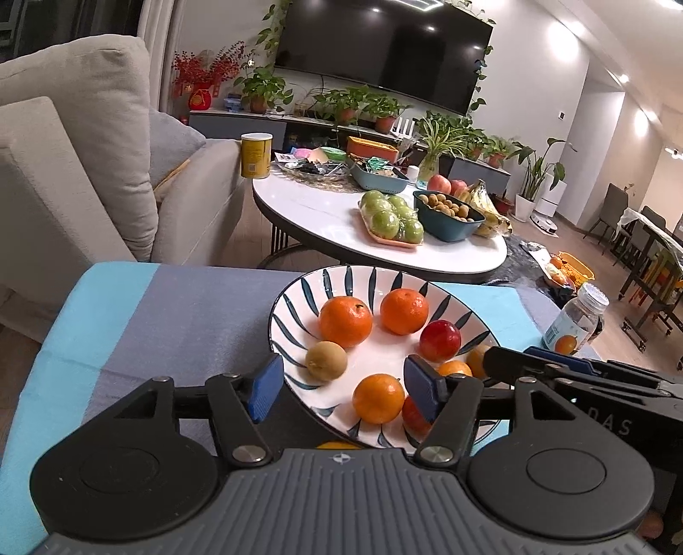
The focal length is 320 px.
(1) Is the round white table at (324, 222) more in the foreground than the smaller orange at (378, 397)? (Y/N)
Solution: N
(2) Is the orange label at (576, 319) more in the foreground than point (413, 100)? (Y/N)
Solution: Y
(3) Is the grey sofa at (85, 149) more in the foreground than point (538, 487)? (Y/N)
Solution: N
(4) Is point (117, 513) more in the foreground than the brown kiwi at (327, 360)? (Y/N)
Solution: Y
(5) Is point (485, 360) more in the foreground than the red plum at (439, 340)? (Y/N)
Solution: Y
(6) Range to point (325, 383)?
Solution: approximately 20.8 centimetres
